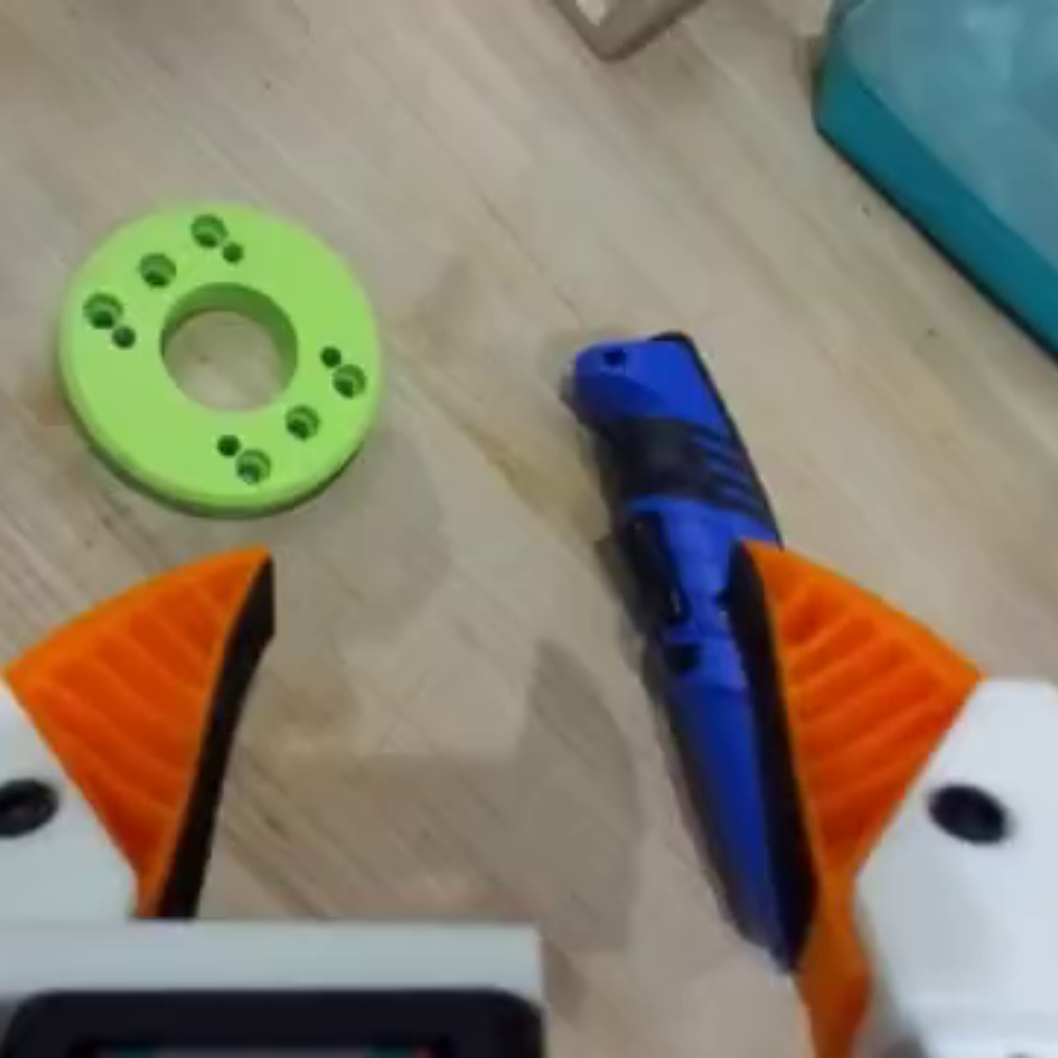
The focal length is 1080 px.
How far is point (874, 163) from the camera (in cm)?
41.3
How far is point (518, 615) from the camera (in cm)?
33.6
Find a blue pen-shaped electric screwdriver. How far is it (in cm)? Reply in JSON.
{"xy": [689, 501], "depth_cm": 32.3}
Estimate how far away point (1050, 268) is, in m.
0.411
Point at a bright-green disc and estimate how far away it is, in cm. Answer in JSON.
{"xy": [207, 260], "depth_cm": 30.1}
